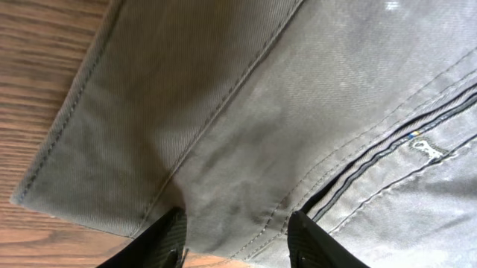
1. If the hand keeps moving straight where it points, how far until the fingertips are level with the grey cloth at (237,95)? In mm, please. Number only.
16
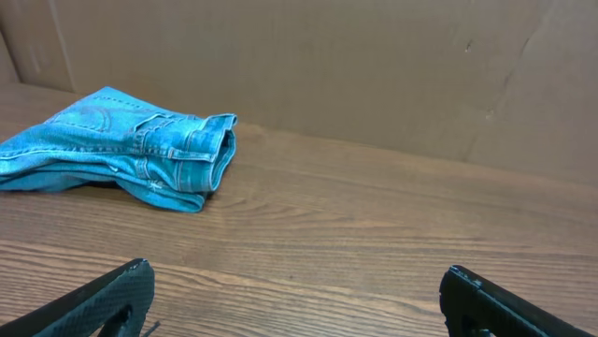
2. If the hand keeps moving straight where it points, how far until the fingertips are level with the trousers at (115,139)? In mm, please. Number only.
258
